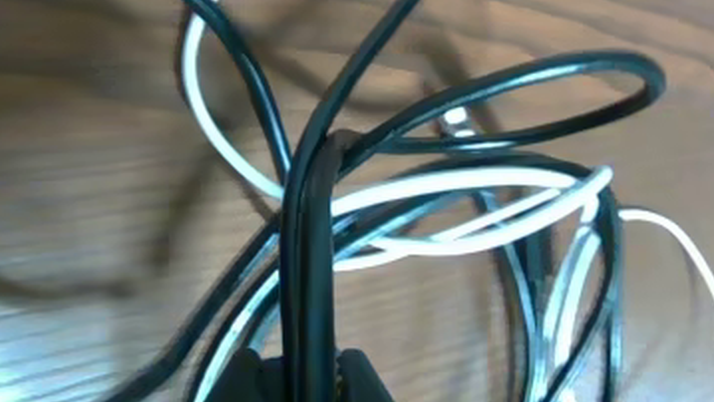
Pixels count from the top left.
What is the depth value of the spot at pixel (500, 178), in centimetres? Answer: Roughly 18.4 centimetres.
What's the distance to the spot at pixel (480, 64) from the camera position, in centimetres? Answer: Roughly 21.0 centimetres.
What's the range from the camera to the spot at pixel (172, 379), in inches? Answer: Roughly 6.1 inches.
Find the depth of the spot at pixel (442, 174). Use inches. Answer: Roughly 6.9 inches.
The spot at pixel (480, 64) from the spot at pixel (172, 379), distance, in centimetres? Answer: Roughly 13.3 centimetres.
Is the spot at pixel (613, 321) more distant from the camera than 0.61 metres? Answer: No.
